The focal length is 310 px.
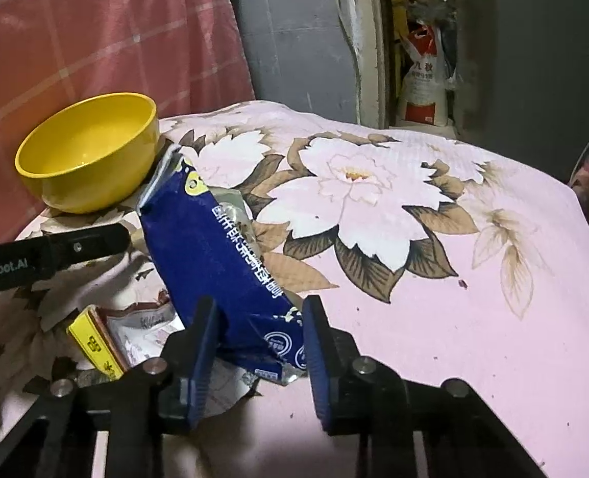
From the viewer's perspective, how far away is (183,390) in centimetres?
6.8

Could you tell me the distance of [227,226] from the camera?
12.8cm

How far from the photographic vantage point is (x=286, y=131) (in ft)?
0.774

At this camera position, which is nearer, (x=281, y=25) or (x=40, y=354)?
(x=40, y=354)

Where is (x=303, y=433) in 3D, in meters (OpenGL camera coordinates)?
(0.006, -0.076, -0.106)

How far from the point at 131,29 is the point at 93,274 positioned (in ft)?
0.954

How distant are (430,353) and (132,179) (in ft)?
0.776

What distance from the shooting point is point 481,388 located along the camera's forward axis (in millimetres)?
100

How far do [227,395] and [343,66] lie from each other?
591mm

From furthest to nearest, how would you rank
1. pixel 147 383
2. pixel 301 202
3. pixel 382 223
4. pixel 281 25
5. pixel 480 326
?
pixel 281 25 > pixel 301 202 > pixel 382 223 > pixel 480 326 > pixel 147 383

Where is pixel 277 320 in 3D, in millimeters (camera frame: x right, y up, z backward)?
(-6, -31, -117)

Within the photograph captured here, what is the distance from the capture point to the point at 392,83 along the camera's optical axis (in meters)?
1.290

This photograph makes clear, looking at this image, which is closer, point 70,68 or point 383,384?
point 383,384

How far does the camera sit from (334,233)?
17.5cm

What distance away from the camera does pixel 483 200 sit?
0.163 m

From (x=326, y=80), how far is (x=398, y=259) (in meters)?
0.524

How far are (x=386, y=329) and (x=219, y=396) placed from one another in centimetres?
7.7

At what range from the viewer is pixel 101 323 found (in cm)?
10.6

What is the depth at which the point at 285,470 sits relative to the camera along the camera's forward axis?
94 mm

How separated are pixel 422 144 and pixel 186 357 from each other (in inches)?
8.49

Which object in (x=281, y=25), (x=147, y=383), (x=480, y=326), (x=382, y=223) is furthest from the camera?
(x=281, y=25)

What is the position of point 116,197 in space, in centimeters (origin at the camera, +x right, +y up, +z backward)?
(-14.3, 3.3, -22.2)

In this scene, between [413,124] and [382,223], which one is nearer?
[382,223]
